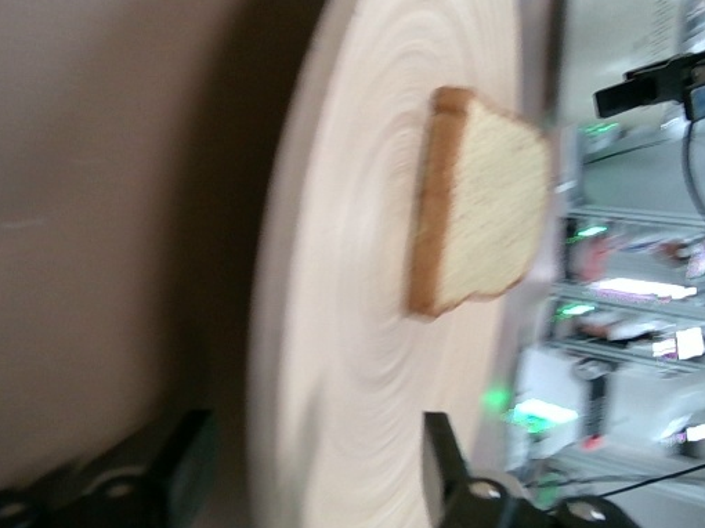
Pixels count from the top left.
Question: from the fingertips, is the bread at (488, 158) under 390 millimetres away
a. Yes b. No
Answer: a

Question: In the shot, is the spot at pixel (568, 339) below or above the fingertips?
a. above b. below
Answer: a

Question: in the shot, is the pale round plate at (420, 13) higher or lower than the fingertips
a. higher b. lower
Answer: a

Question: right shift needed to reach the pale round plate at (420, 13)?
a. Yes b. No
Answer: a

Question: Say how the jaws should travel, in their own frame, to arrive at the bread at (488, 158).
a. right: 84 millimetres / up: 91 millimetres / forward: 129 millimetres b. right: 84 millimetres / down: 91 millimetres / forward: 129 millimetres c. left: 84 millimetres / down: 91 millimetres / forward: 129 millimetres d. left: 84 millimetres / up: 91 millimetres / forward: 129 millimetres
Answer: a

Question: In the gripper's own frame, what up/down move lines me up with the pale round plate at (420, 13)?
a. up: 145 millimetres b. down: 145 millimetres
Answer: a

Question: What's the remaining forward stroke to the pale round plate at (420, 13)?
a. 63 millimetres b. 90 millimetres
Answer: a

